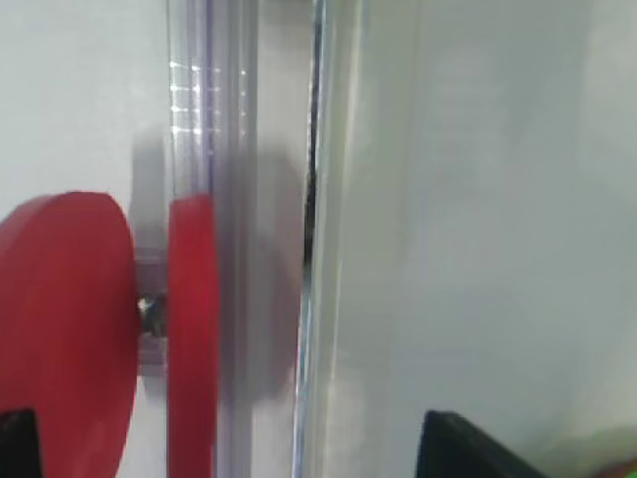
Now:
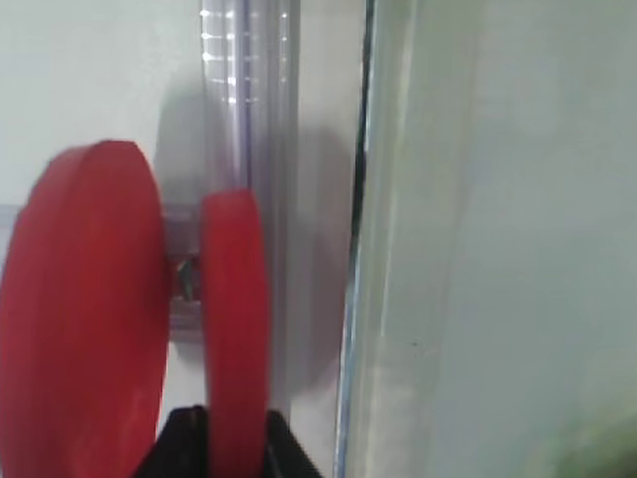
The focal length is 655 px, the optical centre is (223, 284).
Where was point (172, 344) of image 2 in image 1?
[140, 378]
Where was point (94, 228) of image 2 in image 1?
[73, 268]
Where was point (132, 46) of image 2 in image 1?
[108, 107]
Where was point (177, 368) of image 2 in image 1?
[145, 402]
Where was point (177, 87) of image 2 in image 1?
[149, 144]
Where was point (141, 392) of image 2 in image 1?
[111, 420]
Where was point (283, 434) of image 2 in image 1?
on the gripper
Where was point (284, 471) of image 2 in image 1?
on the gripper
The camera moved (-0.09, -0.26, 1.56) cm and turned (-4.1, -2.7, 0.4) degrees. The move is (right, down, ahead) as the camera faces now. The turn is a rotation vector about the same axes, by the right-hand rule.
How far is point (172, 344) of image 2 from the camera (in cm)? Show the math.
Match in image 1: (140, 378)
Lens distortion: small
With the camera's turn undone = (140, 378) rotated by (4.1, 2.7, -0.4) degrees = (172, 331)
Disparity in y = 331 − 344 = -13 px
Pixels from centre = 331 − 284 = 47 px
Depth = (focal length × move down − pixels from centre × move ahead) ÷ disparity = (655 × (-0.26) − 47 × 1.56) ÷ (-13) = (-170.3 − 73.32) ÷ (-13) = -243.62 ÷ (-13) = 18.7 cm
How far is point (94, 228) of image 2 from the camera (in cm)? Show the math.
Match in image 1: (73, 268)
Lens distortion: small
With the camera's turn undone = (73, 268) rotated by (4.1, 2.7, -0.4) degrees = (104, 222)
Disparity in x = 104 − 94 = 10 px
Pixels from centre = 104 − 223 = -119 px
Depth = (focal length × move right − pixels from centre × move ahead) ÷ disparity = (655 × (-0.09) − (-119) × 1.56) ÷ 10 = (-58.95 − (-185.64)) ÷ 10 = 126.69 ÷ 10 = 12.7 cm
